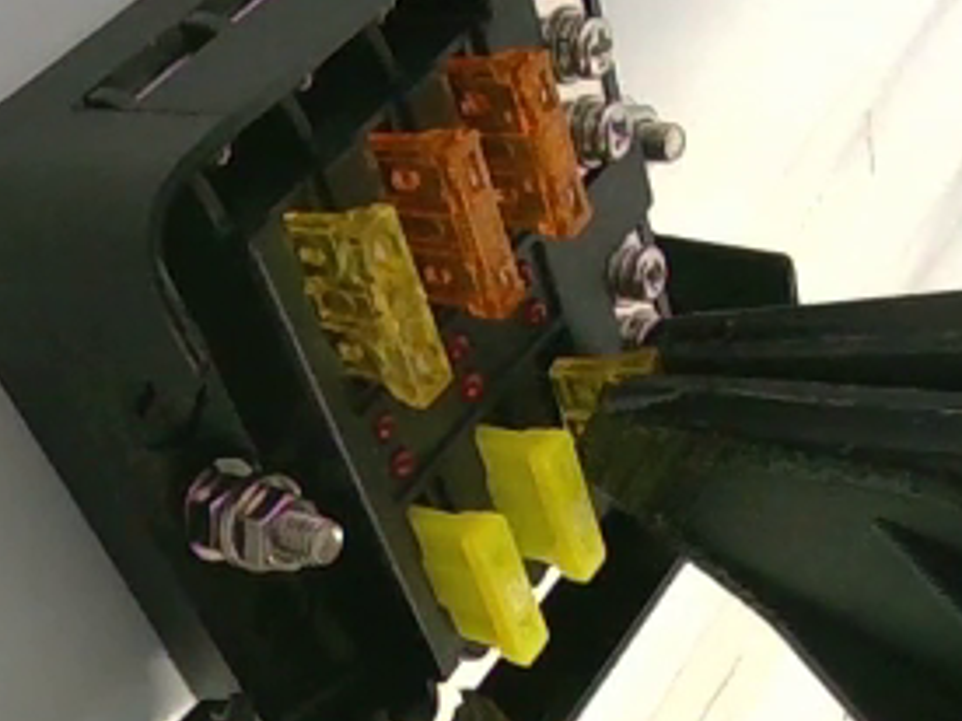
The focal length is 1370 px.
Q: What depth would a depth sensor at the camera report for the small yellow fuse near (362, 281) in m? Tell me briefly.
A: 0.122 m, roughly.
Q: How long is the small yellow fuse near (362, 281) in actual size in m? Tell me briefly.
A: Around 0.019 m, longest side.
